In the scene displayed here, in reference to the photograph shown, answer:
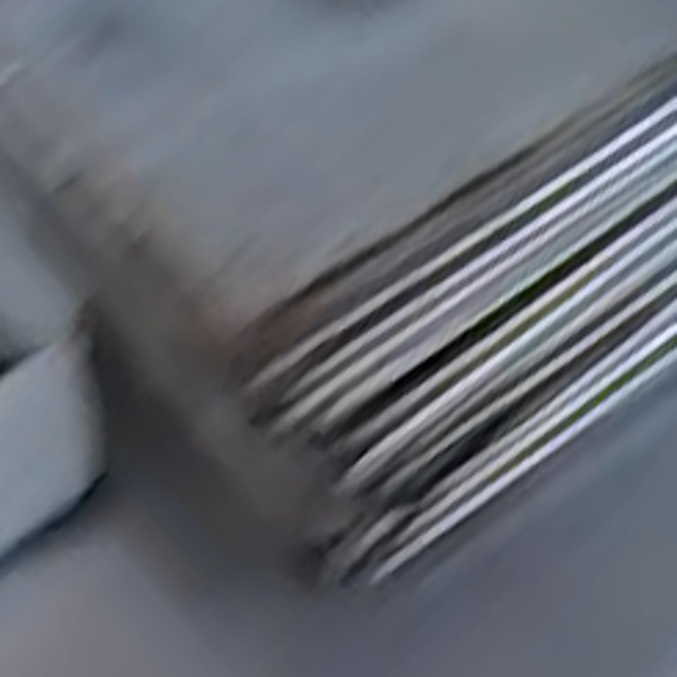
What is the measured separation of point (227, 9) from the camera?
0.702 m

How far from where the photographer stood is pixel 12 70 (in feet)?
2.265

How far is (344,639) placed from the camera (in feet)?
2.312

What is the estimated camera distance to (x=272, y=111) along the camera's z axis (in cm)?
65.3

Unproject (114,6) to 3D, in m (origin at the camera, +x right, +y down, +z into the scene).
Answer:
(-0.091, -0.135, 0.707)

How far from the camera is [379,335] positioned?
1.983ft

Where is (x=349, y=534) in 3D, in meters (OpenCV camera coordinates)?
(0.005, 0.075, 0.661)

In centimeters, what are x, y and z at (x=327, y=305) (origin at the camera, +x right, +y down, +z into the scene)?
(-0.4, -1.1, 59.5)

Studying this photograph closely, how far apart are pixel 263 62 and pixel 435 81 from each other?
0.221 feet

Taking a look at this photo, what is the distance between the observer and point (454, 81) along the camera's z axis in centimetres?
66.9

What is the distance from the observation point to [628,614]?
69.9 cm

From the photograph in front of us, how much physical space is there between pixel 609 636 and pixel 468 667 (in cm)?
5.8

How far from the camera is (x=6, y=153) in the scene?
0.663m

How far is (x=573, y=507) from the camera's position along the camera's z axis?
71.7cm
